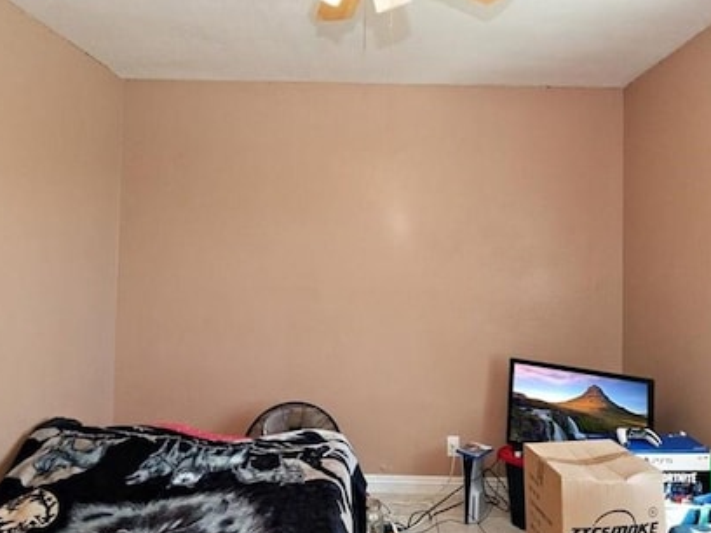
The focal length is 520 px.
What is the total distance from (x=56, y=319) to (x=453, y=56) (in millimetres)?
2494

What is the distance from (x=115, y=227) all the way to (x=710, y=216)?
10.8 feet

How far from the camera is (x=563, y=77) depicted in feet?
9.77

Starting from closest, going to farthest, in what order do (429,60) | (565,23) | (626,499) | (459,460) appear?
(626,499)
(565,23)
(429,60)
(459,460)

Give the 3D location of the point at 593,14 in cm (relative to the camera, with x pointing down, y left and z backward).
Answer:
(-112, -106, -216)

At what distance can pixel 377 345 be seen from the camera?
329 centimetres

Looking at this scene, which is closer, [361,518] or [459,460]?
[361,518]

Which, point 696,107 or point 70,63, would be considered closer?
point 696,107

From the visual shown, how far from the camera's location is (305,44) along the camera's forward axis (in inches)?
104

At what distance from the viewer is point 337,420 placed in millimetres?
3311

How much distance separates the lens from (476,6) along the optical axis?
2.11 meters

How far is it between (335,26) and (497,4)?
30.5 inches

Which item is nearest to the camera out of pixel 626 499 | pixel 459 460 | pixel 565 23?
pixel 626 499

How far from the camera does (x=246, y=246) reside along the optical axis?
3315 millimetres

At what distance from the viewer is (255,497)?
2.20 meters

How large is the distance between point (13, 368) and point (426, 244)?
2.20 m

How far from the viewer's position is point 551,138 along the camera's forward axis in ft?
10.4

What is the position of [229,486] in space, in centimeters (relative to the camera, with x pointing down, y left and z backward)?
(91, 52, -229)

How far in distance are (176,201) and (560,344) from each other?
2559 millimetres

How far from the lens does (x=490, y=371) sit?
10.6ft

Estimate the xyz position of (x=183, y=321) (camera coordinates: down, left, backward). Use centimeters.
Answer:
(33, 106, -336)

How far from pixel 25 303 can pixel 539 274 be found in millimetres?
2767

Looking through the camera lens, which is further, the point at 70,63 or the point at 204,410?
the point at 204,410
